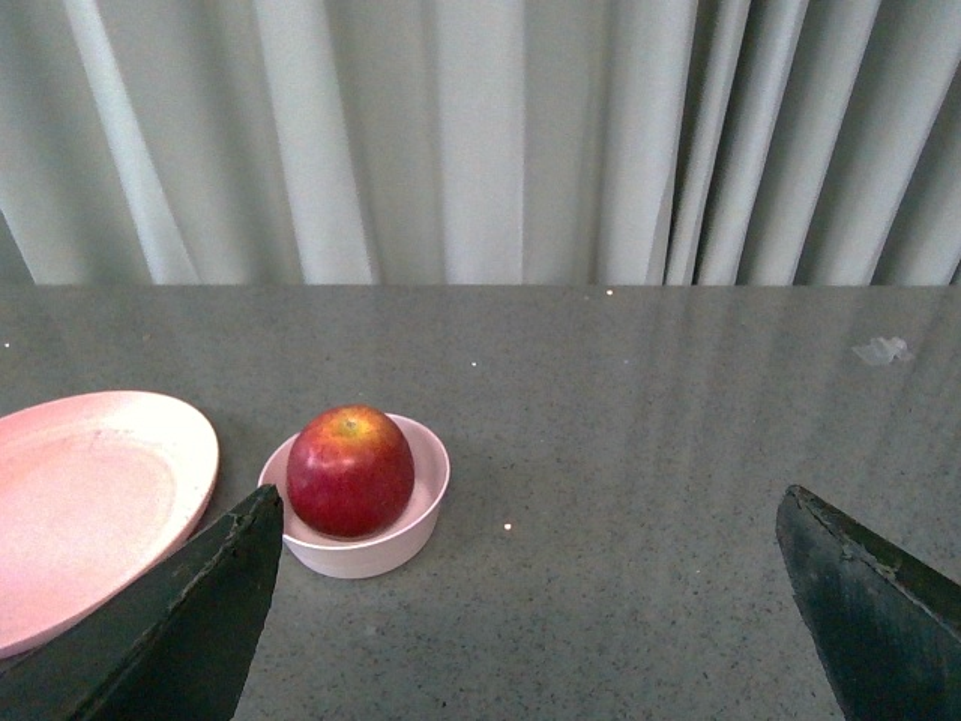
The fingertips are 23.2 centimeters off the tabletop.
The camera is 30.5 centimeters above the tabletop.
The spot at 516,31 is 27.1 centimeters above the tabletop.
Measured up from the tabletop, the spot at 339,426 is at 8.6 centimeters.
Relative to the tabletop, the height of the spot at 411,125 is 18.1 centimeters.
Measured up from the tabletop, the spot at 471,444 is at 0.0 centimeters.
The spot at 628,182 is 12.9 centimeters above the tabletop.
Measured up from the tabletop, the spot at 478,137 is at 17.4 centimeters.
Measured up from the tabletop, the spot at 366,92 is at 21.4 centimeters.
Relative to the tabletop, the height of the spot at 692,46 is 25.8 centimeters.
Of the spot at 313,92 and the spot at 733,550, the spot at 313,92 is higher.
